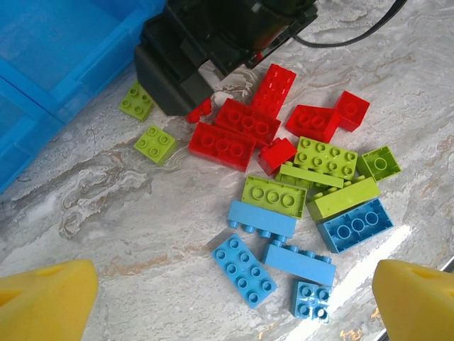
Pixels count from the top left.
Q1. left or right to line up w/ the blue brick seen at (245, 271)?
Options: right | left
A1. right

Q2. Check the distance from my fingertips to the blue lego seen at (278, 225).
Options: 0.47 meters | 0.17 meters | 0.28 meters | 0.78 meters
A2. 0.17 meters

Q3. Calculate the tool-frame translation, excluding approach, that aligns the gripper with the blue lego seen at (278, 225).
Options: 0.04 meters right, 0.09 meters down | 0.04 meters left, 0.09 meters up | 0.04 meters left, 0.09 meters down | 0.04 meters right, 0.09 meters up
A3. 0.04 meters right, 0.09 meters down

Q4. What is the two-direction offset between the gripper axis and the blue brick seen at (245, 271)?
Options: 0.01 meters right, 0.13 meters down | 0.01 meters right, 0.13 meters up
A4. 0.01 meters right, 0.13 meters down

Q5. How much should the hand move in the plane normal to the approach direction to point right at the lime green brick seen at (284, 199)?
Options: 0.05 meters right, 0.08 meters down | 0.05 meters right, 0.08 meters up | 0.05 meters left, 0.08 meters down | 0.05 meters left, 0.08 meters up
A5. 0.05 meters right, 0.08 meters down

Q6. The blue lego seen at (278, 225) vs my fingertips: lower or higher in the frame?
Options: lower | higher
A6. higher

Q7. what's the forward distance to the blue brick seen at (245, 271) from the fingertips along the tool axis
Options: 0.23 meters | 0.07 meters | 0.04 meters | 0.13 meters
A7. 0.13 meters

